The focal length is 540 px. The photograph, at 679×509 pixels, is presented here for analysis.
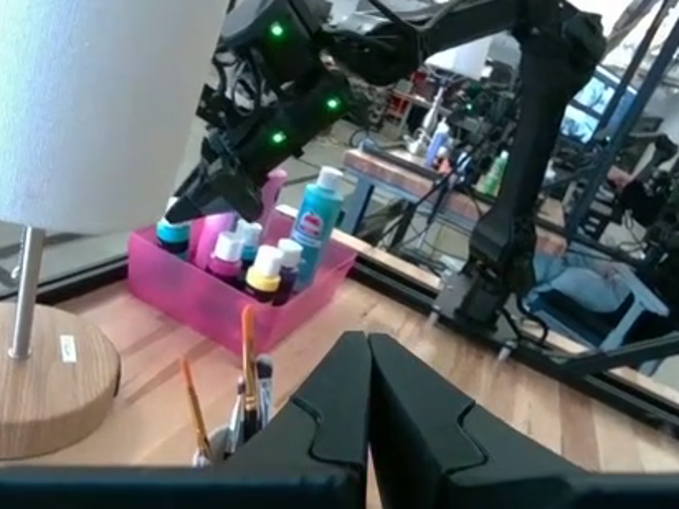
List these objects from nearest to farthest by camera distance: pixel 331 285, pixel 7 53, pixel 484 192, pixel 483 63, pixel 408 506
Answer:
pixel 408 506, pixel 7 53, pixel 331 285, pixel 484 192, pixel 483 63

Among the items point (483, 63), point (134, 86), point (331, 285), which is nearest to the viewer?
point (134, 86)

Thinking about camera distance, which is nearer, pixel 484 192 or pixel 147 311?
pixel 147 311

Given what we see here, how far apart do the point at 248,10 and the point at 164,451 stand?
357 millimetres

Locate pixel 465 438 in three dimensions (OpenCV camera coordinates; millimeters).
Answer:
(15, 22, 64)

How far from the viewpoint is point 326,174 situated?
0.66m

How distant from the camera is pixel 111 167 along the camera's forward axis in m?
0.28

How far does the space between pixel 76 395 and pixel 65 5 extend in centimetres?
25.2

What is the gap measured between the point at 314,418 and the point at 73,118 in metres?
0.24

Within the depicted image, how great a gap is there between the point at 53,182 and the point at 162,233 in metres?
0.30

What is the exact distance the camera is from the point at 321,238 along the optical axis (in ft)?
2.21

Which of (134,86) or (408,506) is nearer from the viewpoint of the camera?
(408,506)

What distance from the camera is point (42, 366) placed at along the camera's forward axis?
37.2cm

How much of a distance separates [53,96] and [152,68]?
0.05 meters

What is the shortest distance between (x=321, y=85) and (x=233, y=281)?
0.21 metres

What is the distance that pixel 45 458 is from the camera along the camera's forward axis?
0.34 meters

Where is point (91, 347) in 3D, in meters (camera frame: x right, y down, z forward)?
(-0.196, 0.074, 0.411)

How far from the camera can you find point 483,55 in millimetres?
2352

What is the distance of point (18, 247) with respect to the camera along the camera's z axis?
7.296 ft

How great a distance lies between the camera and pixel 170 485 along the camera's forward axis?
0.112 ft

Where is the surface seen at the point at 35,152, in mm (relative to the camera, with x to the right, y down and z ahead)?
(-149, -50, 255)

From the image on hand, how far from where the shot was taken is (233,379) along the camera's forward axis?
49.5cm

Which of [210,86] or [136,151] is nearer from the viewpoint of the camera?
[136,151]
